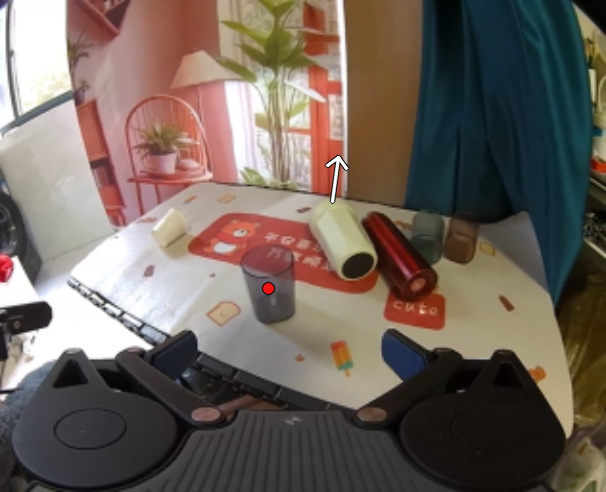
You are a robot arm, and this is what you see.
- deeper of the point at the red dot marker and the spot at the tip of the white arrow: the spot at the tip of the white arrow
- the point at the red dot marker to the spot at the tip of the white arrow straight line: 0.660 metres
